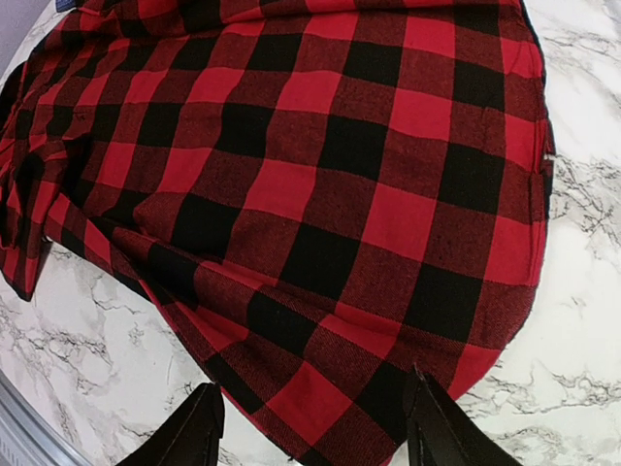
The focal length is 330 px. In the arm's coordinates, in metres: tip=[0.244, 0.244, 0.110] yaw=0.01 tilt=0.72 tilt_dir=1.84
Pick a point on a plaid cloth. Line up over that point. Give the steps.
Plaid cloth: pixel (315, 184)
Spot straight below the gripper: (336, 362)
Offset right in the picture ≈ -0.012 m
Offset up in the picture ≈ 0.105 m
Picture right, in the arm's axes = (cos(yaw), sin(yaw)) = (cos(0.01), sin(0.01)) = (1.000, 0.010)
Picture up, in the arm's axes = (-sin(yaw), cos(yaw)) = (-0.010, 1.000)
Move = offset right * picture right + offset up * picture up = -0.012 * (1.000, 0.010) + 0.105 * (-0.010, 1.000) = (-0.013, 0.105) m
New position = tip + move = (0.244, 0.244) + (-0.013, 0.105) = (0.231, 0.349) m
Distance to move = sqrt((-0.013)^2 + 0.105^2) = 0.106 m
Lined up to begin with (within 0.02 m)? 0.106 >= 0.02, so no
